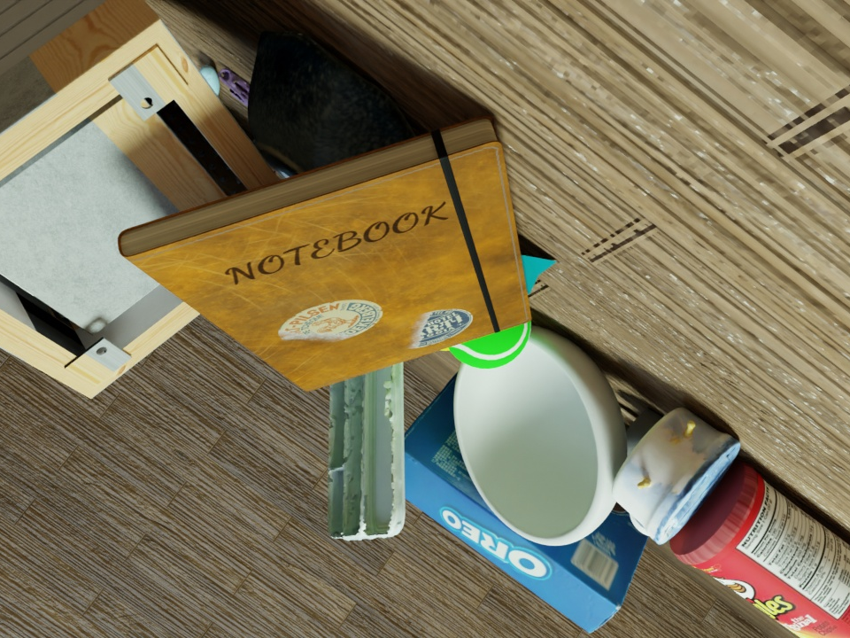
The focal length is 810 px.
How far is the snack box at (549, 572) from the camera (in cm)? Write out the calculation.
Edges: (411, 425), (626, 594)
Real span ≈ 26.1 cm
Span in pixels = √((626 - 411)² + (594 - 425)²) = 273 px
Depth = focal length × real span / span in pixels = 810 × 26.1 / 273 = 77.4 cm
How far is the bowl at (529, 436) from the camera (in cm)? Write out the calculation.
Edges: (539, 326), (540, 544)
Real span ≈ 17.6 cm
Span in pixels = √((540 - 539)² + (544 - 326)²) = 218 px
Depth = focal length × real span / span in pixels = 810 × 17.6 / 218 = 65.4 cm
